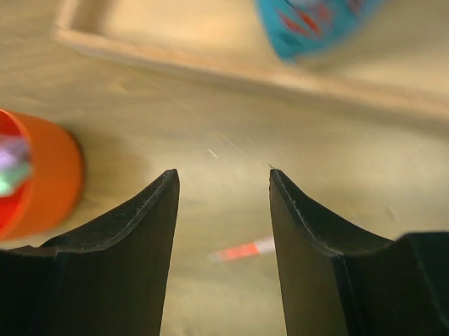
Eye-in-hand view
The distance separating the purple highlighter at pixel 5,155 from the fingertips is 261 millimetres.
